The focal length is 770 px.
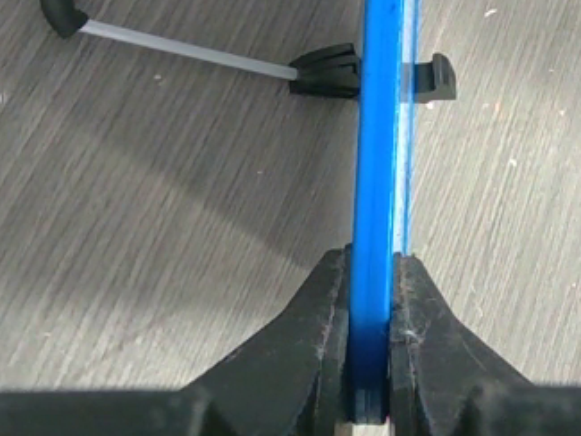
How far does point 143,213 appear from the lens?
0.920 feet

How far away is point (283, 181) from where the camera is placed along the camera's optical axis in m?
0.311

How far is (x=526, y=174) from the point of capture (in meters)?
0.386

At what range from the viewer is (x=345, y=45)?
327 mm

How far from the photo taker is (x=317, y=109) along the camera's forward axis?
1.051ft

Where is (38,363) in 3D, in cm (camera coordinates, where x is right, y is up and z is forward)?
(-8.0, -4.6, 26.0)

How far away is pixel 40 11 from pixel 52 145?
45mm

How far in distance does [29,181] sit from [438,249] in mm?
180

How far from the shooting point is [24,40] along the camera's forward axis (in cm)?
26.0

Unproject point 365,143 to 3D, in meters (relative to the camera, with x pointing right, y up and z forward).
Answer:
(0.011, 0.011, 0.111)

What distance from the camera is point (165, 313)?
0.283 meters

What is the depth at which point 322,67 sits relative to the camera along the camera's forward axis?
12.55 inches

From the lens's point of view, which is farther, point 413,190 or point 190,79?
point 413,190

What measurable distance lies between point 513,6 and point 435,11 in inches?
2.27

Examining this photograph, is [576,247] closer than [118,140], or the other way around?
[118,140]

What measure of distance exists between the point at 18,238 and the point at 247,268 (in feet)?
0.274

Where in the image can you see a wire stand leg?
[193, 52]
